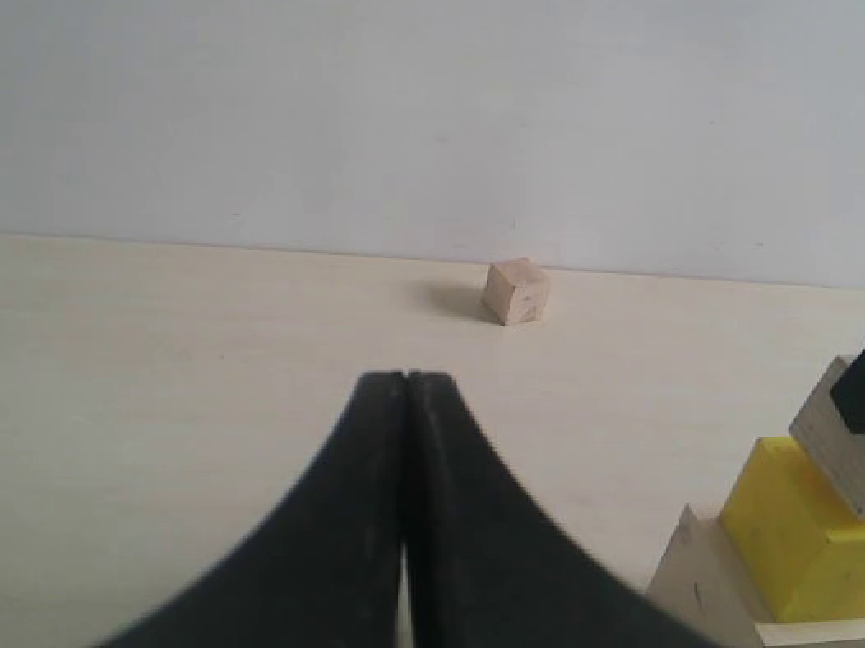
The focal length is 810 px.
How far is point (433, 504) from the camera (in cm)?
8.2
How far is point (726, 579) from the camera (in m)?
0.401
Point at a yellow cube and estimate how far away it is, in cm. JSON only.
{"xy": [823, 564], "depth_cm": 35.9}
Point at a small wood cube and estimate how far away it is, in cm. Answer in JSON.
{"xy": [518, 286], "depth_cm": 67.0}
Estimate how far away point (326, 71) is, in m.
0.654
